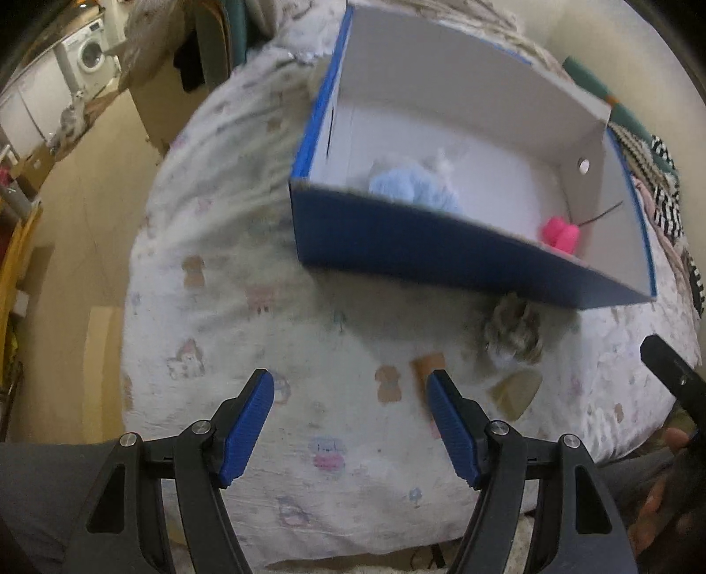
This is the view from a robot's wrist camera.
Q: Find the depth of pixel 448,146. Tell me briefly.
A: I'd say 256 millimetres.
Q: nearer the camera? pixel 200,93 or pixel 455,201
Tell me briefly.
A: It looks like pixel 455,201 is nearer.
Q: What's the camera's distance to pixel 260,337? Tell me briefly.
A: 190 millimetres or so.
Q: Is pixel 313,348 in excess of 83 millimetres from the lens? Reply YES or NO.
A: YES
